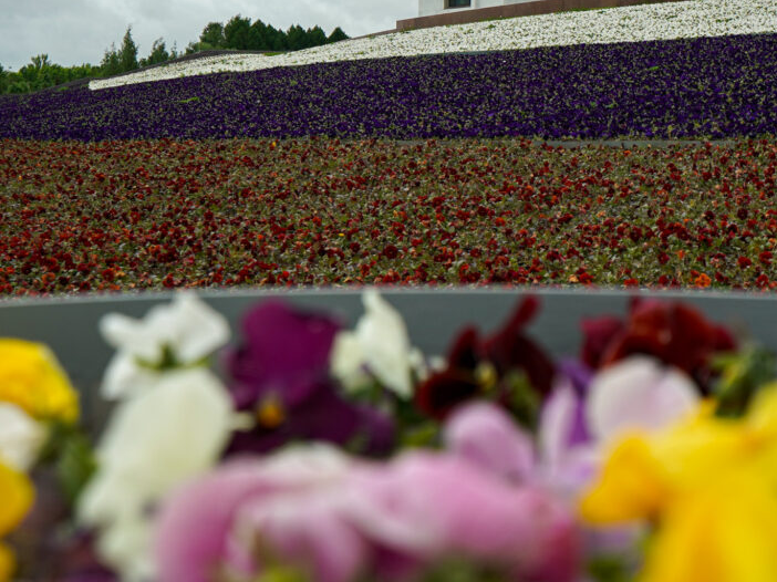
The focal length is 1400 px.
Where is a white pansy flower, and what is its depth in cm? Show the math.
Pixel: (152, 464)
Edges: (101, 559), (203, 369)
Size in pixels = √((203 - 101)² + (559 - 369)²) = 216 px
Actual size ≈ 6.6 cm
Distance from the camera = focal length × actual size / size in pixels = 1400 × 6.6 / 216 = 42.8 cm
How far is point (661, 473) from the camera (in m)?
0.424
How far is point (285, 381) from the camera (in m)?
0.445
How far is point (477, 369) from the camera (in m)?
0.458
